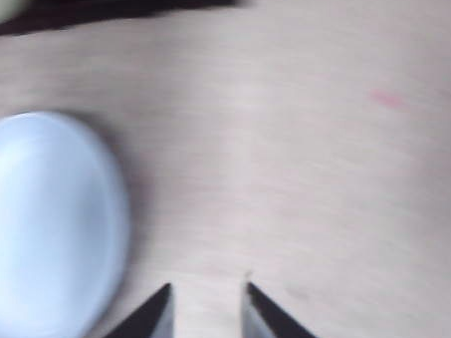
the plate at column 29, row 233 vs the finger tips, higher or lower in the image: Higher.
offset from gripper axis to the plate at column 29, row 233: 15 centimeters left, then 9 centimeters down.
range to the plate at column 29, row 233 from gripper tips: 29 centimeters.
